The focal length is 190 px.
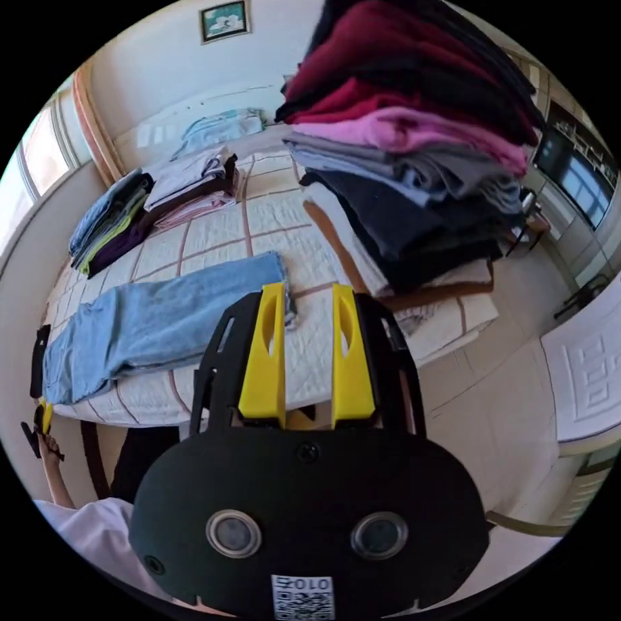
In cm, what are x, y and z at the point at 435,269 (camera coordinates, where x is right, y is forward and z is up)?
(15.6, 20.2, 5.1)

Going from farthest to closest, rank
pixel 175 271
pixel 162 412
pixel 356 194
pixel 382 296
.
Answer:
pixel 175 271 → pixel 162 412 → pixel 382 296 → pixel 356 194

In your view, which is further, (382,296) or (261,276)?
(261,276)

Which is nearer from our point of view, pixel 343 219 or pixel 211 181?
pixel 343 219

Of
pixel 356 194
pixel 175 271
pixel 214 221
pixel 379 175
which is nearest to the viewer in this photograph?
pixel 379 175

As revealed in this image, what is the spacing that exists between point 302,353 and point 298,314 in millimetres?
68

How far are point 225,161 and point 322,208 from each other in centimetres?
39.6

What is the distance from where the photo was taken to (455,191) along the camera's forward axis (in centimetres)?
10.5

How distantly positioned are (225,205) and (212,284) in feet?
1.079

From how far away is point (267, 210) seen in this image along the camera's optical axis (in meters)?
0.492

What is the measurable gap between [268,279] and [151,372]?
31.1 centimetres

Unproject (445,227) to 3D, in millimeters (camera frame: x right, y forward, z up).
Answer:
(107, 119, 65)

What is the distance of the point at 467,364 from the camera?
82.7 cm

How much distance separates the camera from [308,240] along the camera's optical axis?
0.421 meters

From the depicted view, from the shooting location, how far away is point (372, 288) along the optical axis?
22.4 centimetres

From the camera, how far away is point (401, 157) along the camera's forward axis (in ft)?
0.362

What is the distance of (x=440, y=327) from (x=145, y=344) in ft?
2.000

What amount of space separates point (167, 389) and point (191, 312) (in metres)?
0.162

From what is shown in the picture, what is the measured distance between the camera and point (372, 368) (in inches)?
2.86

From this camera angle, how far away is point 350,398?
64mm

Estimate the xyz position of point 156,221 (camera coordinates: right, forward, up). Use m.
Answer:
(-0.515, 0.467, 0.297)

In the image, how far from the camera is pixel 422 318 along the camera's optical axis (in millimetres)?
292

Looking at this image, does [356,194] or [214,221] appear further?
[214,221]
